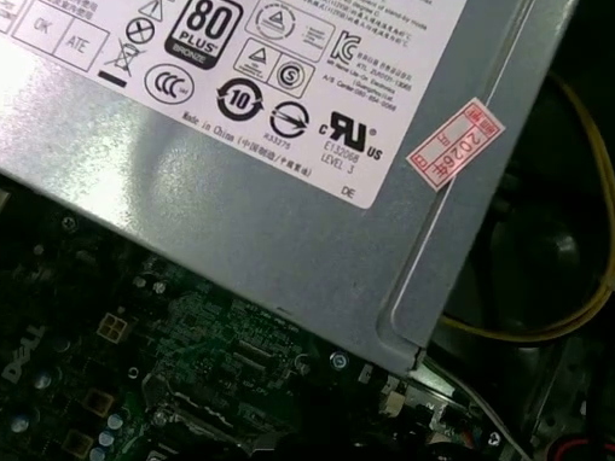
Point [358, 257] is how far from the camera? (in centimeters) Point [358, 257] sits about 7.1 centimeters away.
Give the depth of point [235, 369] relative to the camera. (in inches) 8.1 inches, roughly.
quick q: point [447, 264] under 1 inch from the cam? No
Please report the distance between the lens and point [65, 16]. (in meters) Estimated at 0.073 meters.
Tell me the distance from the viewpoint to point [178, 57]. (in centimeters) It's roughly 7.3 centimeters from the lens.
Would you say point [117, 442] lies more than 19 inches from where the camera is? No
